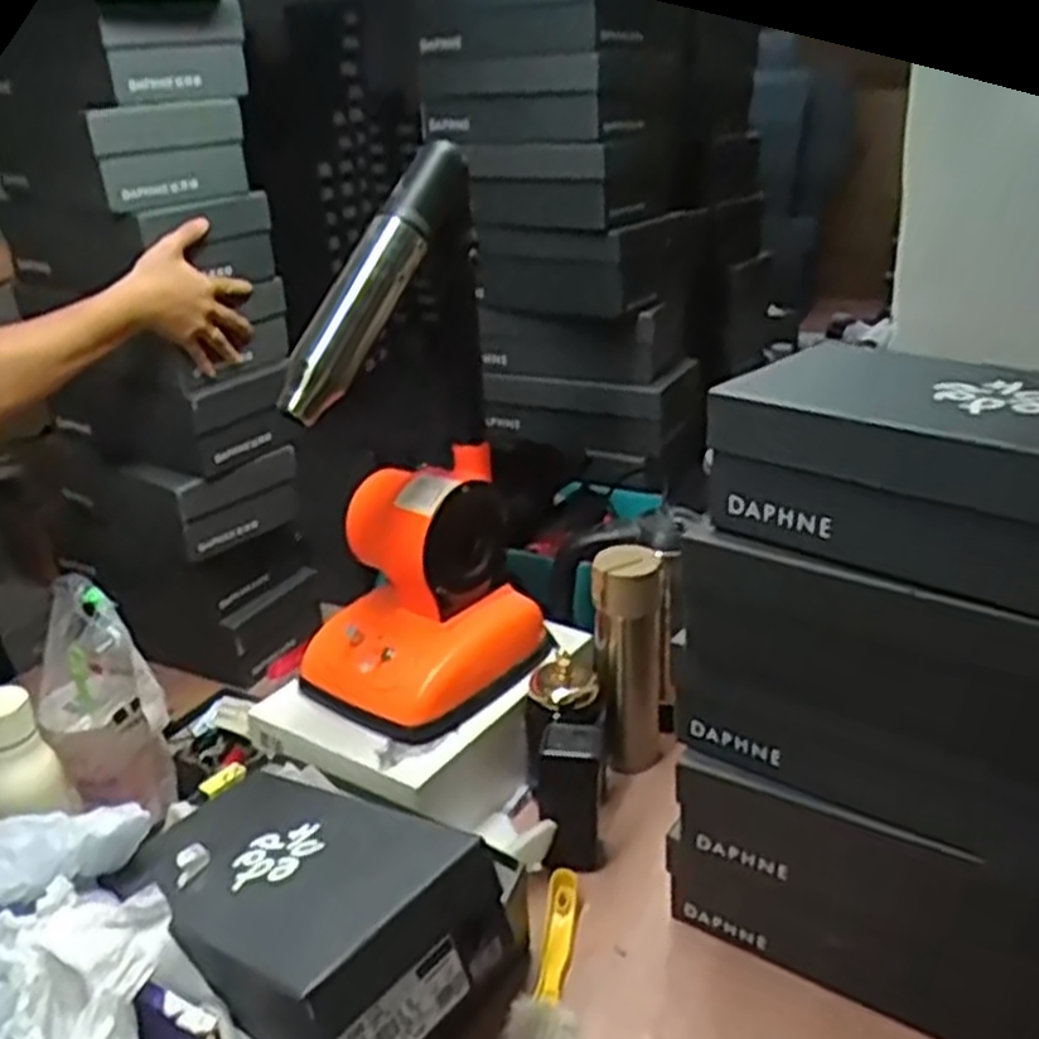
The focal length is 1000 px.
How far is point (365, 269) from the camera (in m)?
0.809
